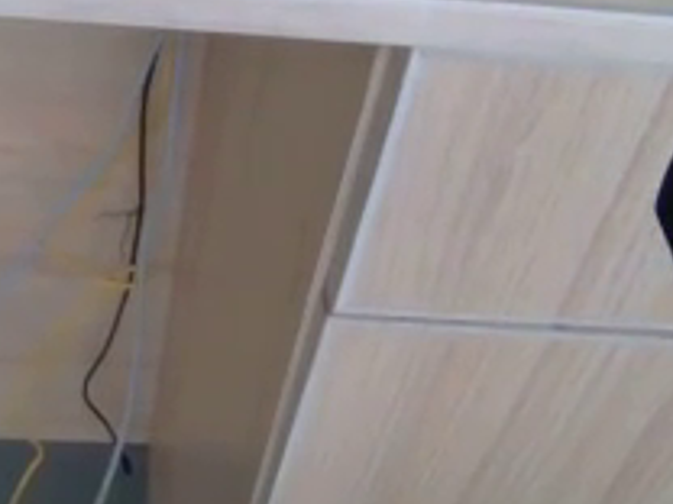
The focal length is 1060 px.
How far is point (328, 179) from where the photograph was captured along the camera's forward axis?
398 millimetres

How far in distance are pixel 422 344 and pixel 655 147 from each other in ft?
0.390

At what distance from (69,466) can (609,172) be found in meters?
0.927

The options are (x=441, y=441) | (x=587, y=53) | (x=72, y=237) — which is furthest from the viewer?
(x=72, y=237)

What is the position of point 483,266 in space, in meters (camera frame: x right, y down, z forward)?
(0.052, 0.005, 0.404)

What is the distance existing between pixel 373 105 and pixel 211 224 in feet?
1.216

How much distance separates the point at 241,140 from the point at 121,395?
610 mm

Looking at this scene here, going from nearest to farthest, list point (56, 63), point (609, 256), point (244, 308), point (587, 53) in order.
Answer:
point (587, 53) < point (609, 256) < point (244, 308) < point (56, 63)

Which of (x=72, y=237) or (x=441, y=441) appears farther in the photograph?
(x=72, y=237)

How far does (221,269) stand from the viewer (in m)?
0.651

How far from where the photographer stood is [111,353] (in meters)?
1.089

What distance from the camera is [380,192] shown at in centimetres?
37.1

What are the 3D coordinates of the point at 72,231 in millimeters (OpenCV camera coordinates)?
(-249, -19, 969)

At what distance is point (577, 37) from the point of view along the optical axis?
330 millimetres

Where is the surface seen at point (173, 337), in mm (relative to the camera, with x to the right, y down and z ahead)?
(-147, 76, 926)

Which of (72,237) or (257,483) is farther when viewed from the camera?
(72,237)

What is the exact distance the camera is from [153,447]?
111.7cm

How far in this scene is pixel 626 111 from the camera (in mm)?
359

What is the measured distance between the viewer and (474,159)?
36.6 cm

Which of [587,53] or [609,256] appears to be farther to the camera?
[609,256]

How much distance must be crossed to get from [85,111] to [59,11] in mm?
585

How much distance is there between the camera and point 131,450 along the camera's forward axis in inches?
47.00

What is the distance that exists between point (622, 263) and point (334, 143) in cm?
11.7
